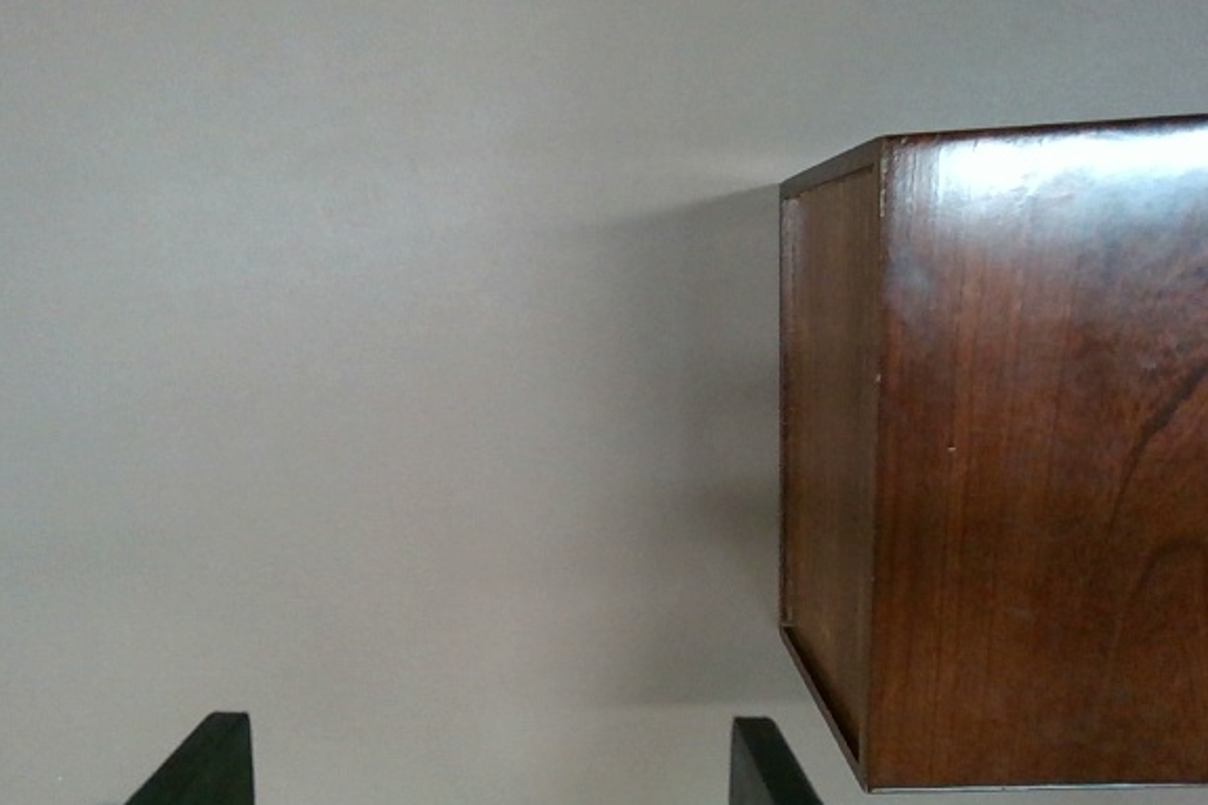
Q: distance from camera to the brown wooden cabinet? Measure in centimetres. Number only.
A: 41.3
